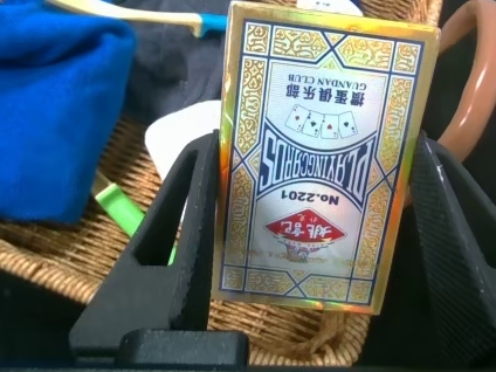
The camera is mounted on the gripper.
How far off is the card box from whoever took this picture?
The depth is 123 mm.
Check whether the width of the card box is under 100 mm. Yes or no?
yes
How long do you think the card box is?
Somewhere around 100 mm.
